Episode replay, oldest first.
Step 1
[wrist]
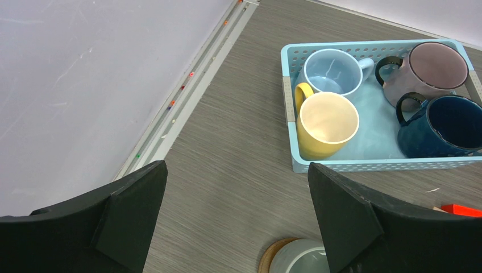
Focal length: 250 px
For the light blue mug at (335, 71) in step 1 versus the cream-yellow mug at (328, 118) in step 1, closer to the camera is the cream-yellow mug.
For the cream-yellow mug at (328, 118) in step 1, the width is eight centimetres.
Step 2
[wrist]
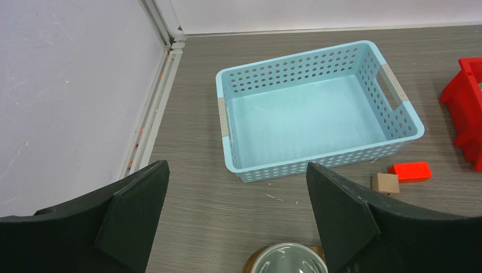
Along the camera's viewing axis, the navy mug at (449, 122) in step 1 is thirty-nine centimetres out.
